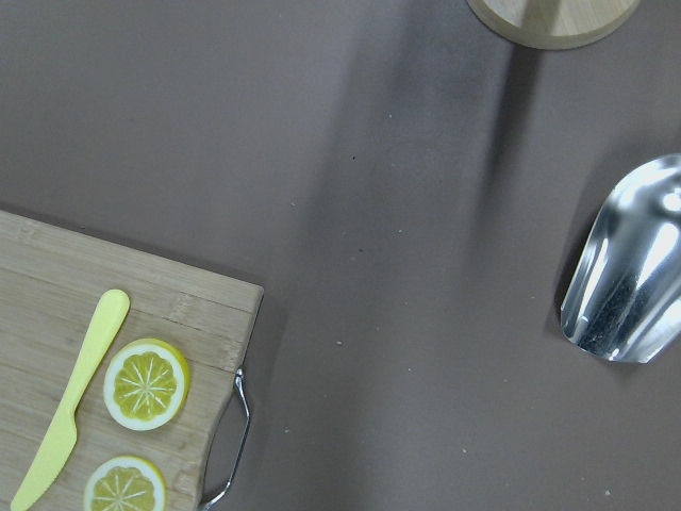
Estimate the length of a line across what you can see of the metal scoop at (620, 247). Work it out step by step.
Real span ≈ 12.5 cm
Opposite edges: (620, 181), (620, 361)
Apparent span = 361 − 181 = 180 px
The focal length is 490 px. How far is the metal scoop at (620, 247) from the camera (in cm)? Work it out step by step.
Distance = focal length × real span / apparent span = 490 × 12.5 / 180 = 34.0 cm
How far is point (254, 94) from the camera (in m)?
0.398
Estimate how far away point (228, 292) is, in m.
0.362
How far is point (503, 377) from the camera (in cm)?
36.1
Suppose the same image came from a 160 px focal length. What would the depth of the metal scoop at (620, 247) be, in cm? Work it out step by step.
Distance = focal length × real span / apparent span = 160 × 12.5 / 180 = 11.1 cm
